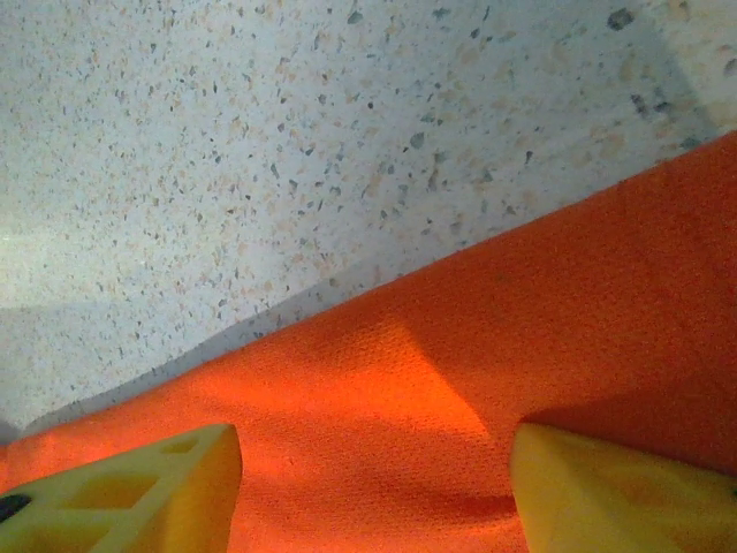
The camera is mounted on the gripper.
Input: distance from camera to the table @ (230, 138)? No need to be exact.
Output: 0.14 m
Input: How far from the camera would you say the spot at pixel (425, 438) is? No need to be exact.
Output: 0.11 m
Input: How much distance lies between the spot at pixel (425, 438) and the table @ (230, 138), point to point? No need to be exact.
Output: 0.10 m
